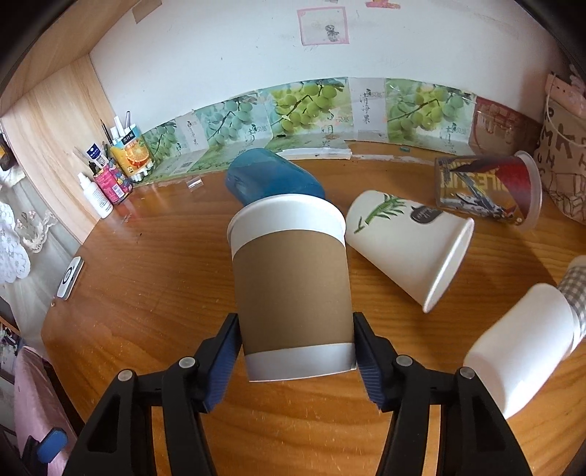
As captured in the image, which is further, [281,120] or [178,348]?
[281,120]

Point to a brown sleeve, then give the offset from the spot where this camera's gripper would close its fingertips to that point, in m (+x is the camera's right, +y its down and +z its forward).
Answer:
(291,289), offset (-0.003, -0.024, -0.036)

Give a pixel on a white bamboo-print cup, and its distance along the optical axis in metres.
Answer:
(406,244), 0.117 metres

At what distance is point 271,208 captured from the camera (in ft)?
0.343

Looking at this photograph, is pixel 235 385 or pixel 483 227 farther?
pixel 483 227

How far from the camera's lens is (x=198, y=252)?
0.237m

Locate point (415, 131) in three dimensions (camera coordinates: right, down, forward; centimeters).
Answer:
(20.2, -21.5, 30.0)

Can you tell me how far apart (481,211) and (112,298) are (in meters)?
0.446

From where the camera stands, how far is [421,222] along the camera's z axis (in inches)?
4.75

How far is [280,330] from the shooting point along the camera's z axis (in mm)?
89

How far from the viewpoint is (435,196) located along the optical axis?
0.650 ft

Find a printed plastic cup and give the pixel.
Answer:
(486, 188)

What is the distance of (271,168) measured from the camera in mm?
201

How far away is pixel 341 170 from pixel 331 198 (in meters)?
0.059

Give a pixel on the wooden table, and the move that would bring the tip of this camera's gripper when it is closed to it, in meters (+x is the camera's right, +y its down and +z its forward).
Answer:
(154, 292), offset (-0.161, 0.001, 0.087)

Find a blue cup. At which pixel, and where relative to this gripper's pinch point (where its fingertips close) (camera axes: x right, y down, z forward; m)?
(273, 179), offset (-0.022, -0.107, 0.063)

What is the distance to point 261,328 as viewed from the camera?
9.2 centimetres

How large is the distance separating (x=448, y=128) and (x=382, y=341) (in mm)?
383

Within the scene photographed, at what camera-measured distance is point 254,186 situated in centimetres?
20.1

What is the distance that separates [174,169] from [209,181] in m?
0.167

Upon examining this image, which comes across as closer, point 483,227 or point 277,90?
point 483,227

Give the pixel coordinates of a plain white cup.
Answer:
[524,344]

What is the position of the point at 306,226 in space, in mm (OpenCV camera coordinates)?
(4, -15, 103)
